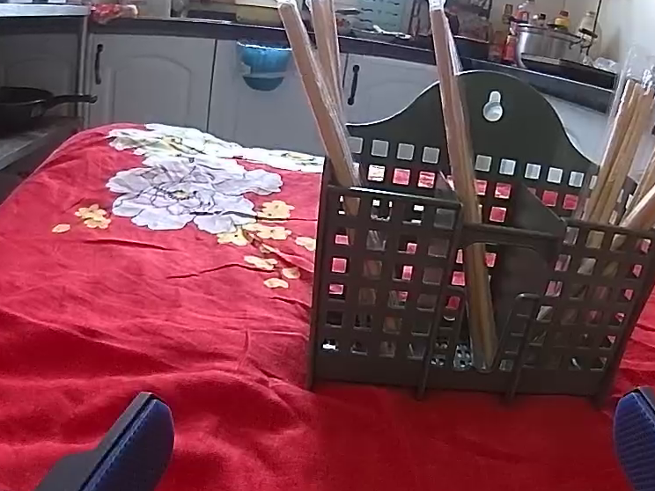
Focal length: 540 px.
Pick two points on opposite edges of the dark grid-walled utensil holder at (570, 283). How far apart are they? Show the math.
Real size ≈ 17.5 cm
Opposite edges: (484, 389), (504, 74)
Size in the image = √((504 - 484)² + (389 - 74)²) = 316 px
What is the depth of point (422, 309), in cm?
26.4
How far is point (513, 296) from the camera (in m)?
0.26
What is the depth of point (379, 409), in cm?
25.7
